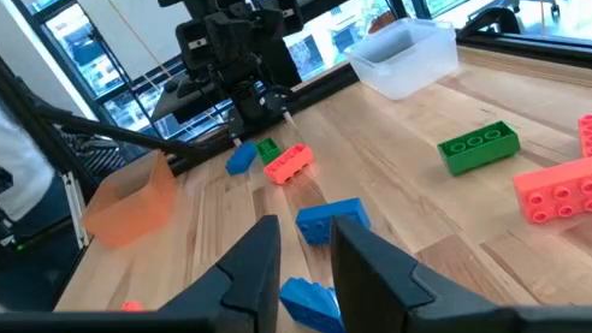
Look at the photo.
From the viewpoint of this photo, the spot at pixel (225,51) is 0.550 meters away.
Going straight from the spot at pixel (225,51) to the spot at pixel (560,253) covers 0.452 meters.
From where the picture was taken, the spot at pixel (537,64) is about 0.500 meters away.
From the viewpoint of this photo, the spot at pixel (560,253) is 0.271 meters away.
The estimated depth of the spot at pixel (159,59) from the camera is 3.063 meters.
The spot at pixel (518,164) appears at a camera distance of 0.363 meters.
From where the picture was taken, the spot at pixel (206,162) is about 0.742 meters away.
